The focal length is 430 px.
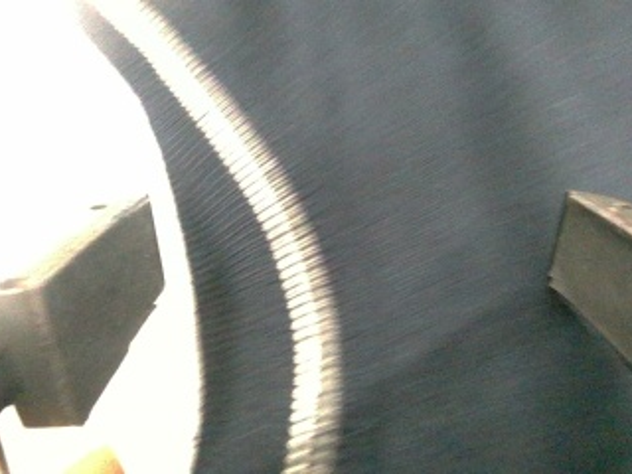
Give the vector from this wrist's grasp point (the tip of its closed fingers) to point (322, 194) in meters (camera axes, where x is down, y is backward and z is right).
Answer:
(-0.008, -0.014, -0.007)

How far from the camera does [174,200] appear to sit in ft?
0.350

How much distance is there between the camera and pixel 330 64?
141mm

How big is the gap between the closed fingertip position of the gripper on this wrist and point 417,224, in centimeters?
2.1

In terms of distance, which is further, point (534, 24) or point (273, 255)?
point (534, 24)

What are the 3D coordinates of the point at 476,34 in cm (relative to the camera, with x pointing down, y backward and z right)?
(-7.0, -14.5, 5.6)

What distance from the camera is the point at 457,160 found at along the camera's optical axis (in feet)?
0.412

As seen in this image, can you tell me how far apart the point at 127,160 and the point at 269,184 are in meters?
0.037

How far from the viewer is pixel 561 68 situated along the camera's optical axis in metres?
0.139

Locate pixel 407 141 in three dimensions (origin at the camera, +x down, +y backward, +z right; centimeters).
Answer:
(-2.9, -12.9, 2.8)

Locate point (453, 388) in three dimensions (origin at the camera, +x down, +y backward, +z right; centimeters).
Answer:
(3.6, -10.0, 3.3)

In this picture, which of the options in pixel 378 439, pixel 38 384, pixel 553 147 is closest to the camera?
pixel 38 384

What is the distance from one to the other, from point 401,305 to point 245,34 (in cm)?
10.5

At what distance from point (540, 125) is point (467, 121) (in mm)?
23

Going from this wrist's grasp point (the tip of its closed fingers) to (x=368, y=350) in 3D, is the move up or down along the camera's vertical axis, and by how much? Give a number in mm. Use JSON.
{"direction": "down", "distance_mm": 32}

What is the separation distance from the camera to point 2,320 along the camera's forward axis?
0.060 meters

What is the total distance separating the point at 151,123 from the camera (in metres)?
0.134

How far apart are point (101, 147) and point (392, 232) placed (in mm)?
83

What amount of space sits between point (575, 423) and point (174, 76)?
0.493ft

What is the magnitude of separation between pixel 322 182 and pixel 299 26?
0.063 metres

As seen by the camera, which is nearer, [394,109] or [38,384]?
[38,384]

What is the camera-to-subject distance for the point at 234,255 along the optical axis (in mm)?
116

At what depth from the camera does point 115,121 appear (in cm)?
13.5

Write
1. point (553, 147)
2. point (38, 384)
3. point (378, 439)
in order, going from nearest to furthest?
point (38, 384)
point (378, 439)
point (553, 147)

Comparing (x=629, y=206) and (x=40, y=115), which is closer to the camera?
(x=629, y=206)

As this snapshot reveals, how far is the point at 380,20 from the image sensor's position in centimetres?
14.9

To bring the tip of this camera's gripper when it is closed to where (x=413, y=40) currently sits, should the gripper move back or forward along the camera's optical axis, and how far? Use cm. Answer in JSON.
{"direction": "forward", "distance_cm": 3.7}
